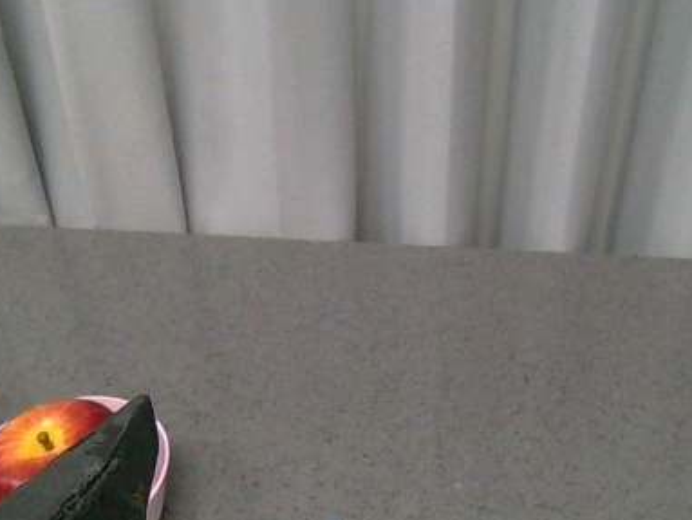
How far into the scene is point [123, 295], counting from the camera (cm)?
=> Roughly 65.9 cm
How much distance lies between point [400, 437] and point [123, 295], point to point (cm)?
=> Roughly 30.2 cm
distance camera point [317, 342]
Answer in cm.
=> Roughly 59.3 cm
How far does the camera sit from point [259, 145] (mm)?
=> Roughly 694 mm
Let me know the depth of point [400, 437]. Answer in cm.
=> Roughly 49.7 cm
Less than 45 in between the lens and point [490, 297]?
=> Yes
